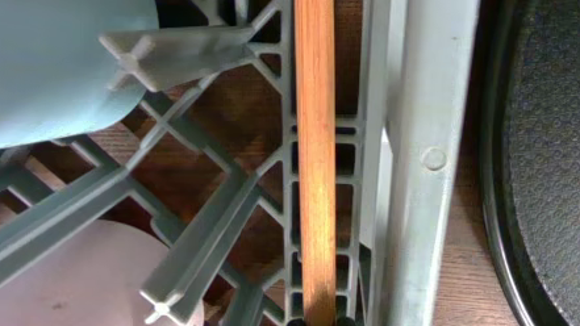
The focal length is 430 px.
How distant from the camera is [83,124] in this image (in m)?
0.139

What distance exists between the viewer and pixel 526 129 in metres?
0.157

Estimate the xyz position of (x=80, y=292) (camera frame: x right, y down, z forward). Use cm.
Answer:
(-6.6, 4.1, 13.8)

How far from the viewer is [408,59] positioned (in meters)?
0.068

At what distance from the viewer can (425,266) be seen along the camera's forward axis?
7.6cm

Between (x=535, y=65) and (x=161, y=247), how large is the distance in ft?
0.513

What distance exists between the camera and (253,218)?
0.610 ft

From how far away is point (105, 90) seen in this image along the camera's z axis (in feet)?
0.430

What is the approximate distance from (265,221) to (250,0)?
88 mm

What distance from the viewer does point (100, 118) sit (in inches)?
5.64

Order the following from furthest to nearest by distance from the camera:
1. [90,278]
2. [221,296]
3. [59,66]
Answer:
[221,296]
[90,278]
[59,66]

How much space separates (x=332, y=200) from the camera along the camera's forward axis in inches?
3.44

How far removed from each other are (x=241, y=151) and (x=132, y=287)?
0.065 m

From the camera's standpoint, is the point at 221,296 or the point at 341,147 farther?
the point at 221,296

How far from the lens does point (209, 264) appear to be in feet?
0.377

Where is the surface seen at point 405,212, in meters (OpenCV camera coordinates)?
(0.020, 0.009, 0.074)

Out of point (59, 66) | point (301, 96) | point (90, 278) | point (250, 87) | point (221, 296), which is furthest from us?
point (221, 296)

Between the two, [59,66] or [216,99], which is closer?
[59,66]

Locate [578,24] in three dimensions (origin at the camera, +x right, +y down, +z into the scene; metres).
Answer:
(0.100, -0.048, 0.143)

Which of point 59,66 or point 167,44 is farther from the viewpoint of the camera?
point 59,66

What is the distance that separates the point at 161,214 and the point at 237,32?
85mm

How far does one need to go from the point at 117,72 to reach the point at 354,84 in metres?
0.081

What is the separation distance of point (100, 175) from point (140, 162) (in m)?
0.022
